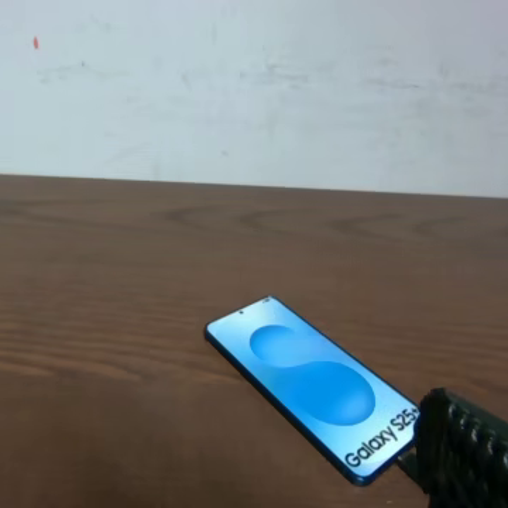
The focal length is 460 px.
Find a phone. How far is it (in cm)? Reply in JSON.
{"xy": [353, 415], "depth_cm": 29.0}
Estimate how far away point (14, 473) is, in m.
0.26
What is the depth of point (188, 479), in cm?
25.8
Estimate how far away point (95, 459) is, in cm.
26.6
